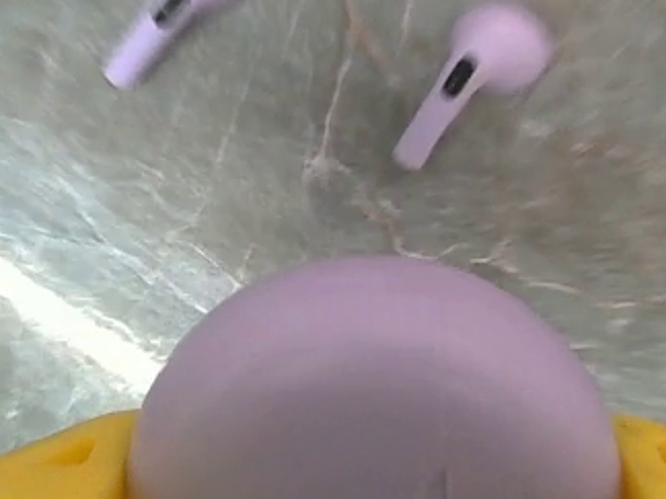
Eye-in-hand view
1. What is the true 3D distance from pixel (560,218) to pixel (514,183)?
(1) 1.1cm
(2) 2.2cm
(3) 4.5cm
(1) 1.1cm
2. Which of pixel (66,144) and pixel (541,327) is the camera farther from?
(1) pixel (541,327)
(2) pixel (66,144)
(2) pixel (66,144)
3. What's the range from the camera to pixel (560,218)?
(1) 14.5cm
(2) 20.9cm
(1) 14.5cm
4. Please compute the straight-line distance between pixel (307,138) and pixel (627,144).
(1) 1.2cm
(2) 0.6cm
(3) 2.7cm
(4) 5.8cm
(4) 5.8cm
